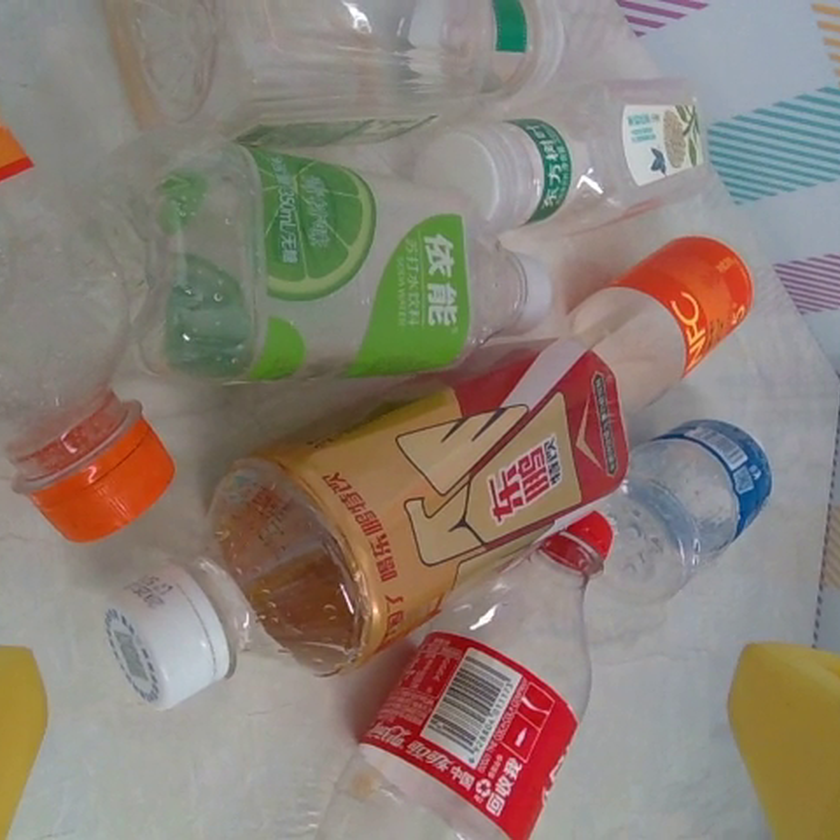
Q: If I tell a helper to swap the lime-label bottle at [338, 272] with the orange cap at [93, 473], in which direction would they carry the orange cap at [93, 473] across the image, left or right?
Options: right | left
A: right
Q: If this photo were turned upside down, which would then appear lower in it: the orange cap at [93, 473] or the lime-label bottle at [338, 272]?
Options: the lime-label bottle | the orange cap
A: the lime-label bottle
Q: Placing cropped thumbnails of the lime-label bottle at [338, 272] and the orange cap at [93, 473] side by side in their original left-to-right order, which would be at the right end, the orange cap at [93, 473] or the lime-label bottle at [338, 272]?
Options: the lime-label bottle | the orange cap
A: the lime-label bottle
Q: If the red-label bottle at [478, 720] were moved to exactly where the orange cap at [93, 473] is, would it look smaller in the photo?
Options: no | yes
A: no
